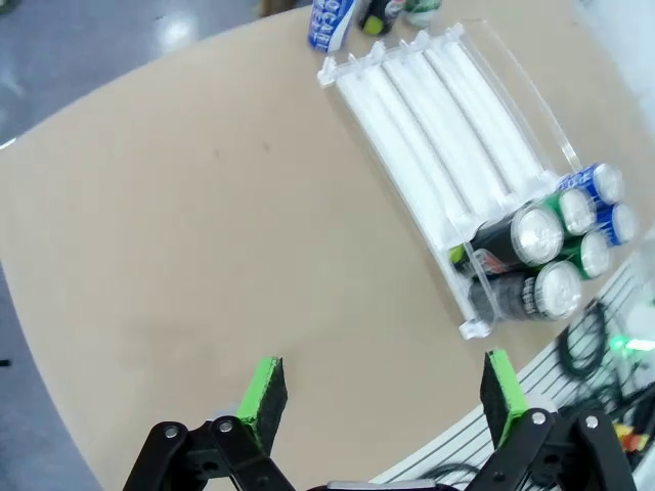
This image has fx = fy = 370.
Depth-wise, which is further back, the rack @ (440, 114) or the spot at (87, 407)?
the rack @ (440, 114)
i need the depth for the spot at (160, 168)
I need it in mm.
392mm
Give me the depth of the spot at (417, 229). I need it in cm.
43.5cm
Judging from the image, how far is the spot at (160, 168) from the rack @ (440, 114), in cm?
36.2cm
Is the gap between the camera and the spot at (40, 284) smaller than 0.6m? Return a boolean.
true
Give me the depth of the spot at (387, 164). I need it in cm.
43.4cm
